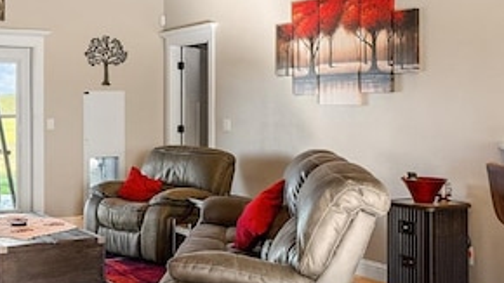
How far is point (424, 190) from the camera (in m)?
4.488
